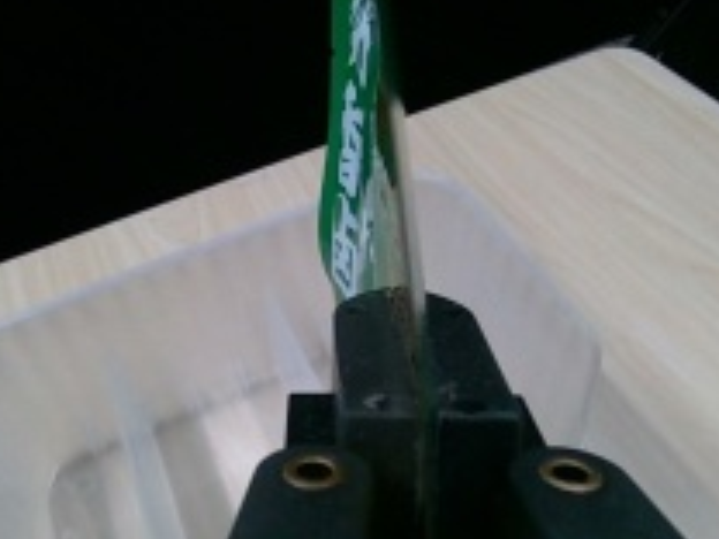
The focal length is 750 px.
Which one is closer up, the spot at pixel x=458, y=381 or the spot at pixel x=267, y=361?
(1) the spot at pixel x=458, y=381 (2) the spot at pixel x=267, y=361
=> (1) the spot at pixel x=458, y=381
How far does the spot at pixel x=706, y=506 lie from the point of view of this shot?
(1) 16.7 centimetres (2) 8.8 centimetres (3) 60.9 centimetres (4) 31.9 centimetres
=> (4) 31.9 centimetres
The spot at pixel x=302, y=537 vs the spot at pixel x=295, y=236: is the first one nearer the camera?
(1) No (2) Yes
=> (2) Yes
